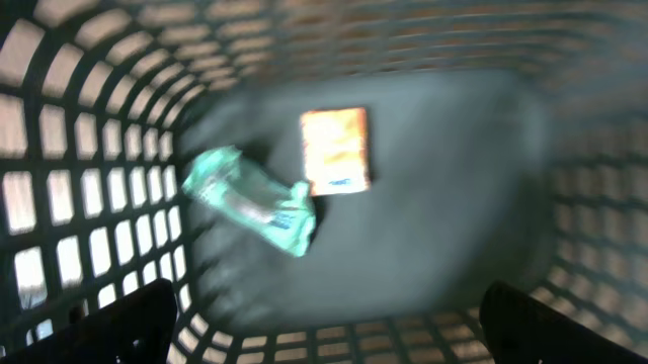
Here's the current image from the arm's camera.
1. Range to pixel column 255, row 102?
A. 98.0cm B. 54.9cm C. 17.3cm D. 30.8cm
D
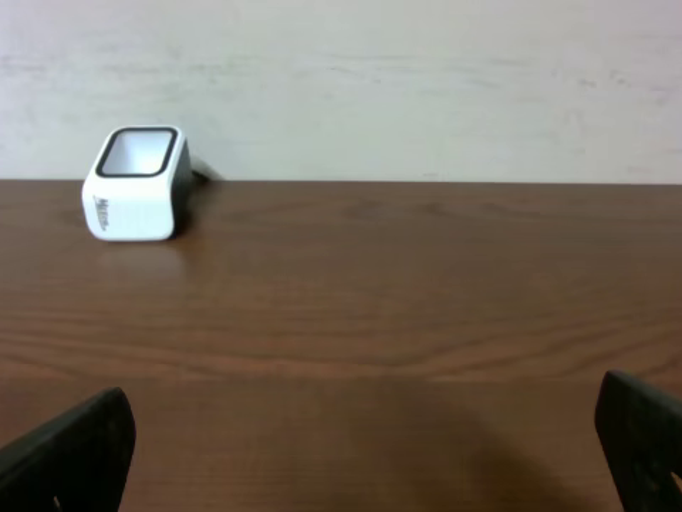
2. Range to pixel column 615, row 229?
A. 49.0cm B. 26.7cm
A
